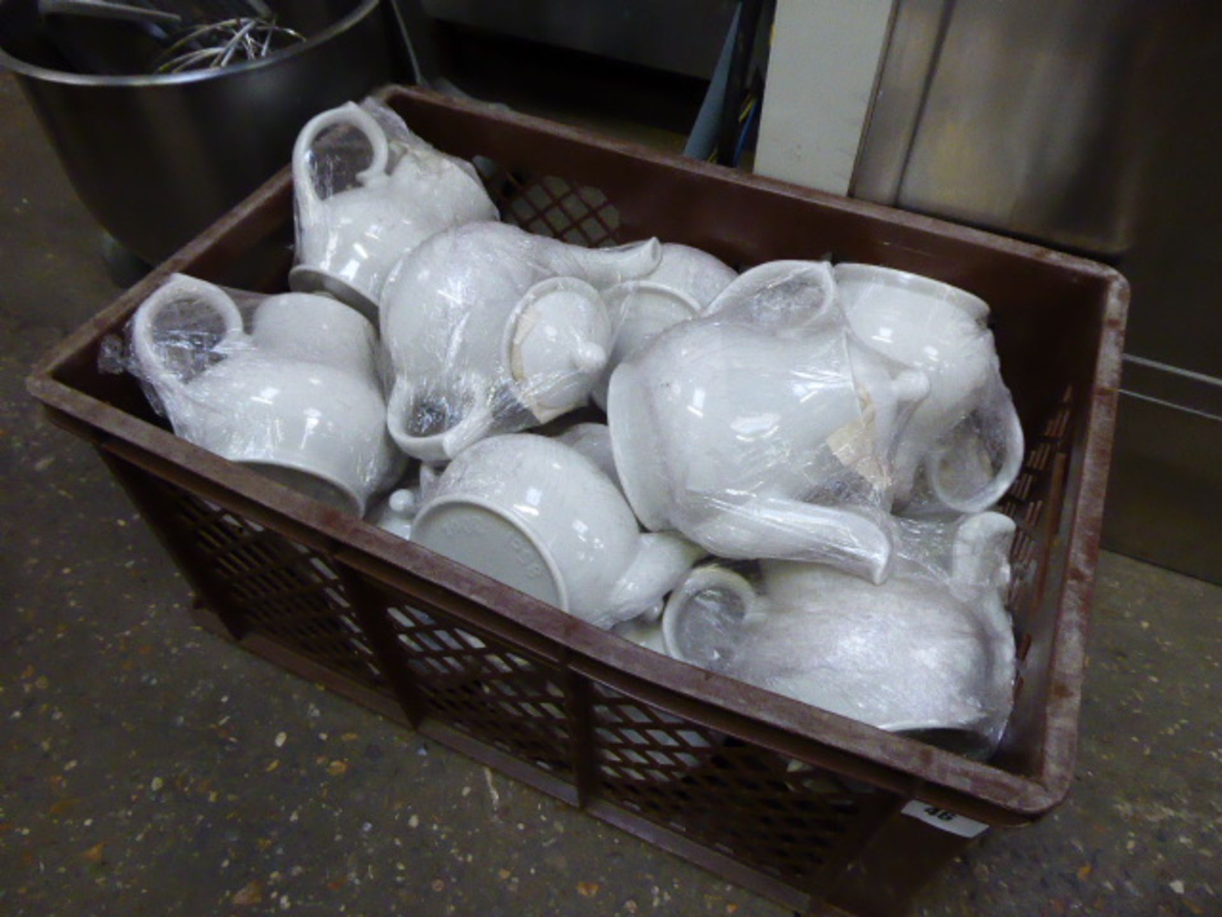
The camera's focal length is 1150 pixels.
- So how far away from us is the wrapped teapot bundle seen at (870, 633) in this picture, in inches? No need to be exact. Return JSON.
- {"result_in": 25}
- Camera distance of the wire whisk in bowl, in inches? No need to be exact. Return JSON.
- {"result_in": 38}
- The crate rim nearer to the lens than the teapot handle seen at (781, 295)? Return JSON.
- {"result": true}
